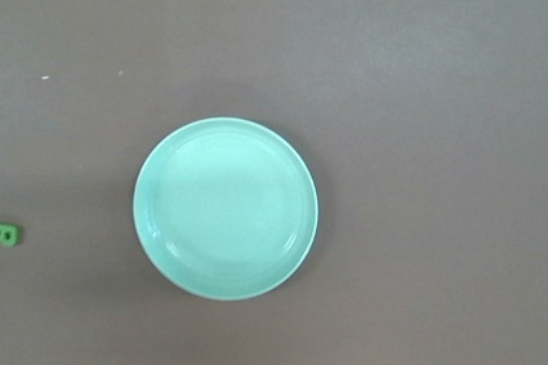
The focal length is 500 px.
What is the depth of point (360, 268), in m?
0.57
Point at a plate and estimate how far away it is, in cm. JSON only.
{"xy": [225, 191], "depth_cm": 55.0}
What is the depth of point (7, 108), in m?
0.54
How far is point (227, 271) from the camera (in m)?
0.57
